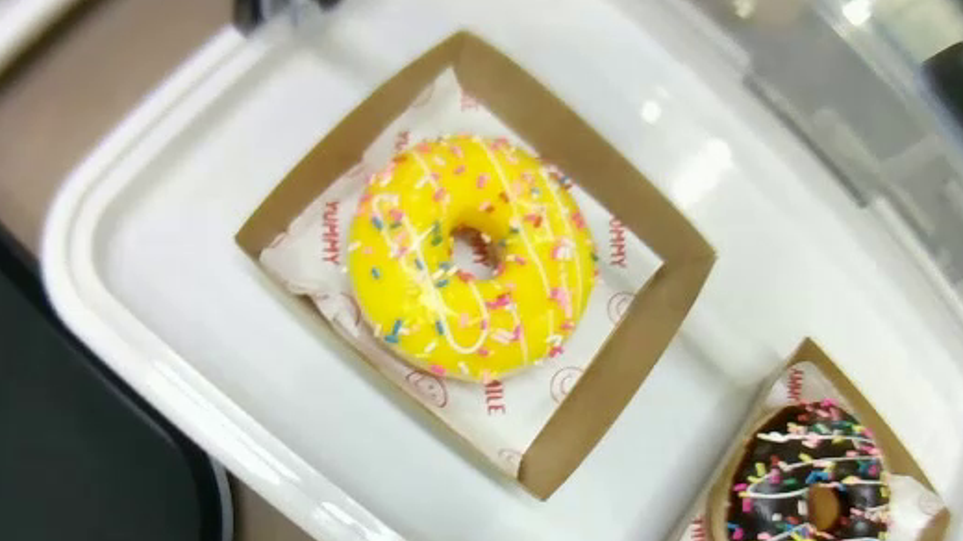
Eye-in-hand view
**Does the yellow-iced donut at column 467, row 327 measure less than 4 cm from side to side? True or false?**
False.

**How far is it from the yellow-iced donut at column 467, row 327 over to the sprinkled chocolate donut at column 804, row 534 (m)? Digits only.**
0.161

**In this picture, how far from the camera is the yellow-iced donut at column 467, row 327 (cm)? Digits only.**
22.6

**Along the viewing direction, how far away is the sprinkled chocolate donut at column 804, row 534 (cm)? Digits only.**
24.2

